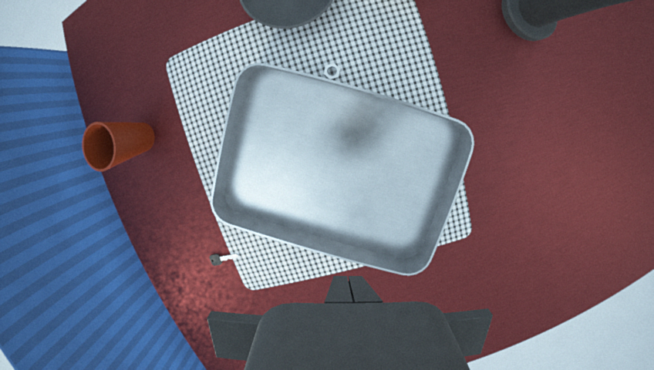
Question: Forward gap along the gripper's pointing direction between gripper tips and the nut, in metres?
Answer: 0.281 m.

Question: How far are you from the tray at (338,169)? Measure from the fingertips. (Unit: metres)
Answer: 0.288 m.

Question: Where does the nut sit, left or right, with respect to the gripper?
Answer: Left.

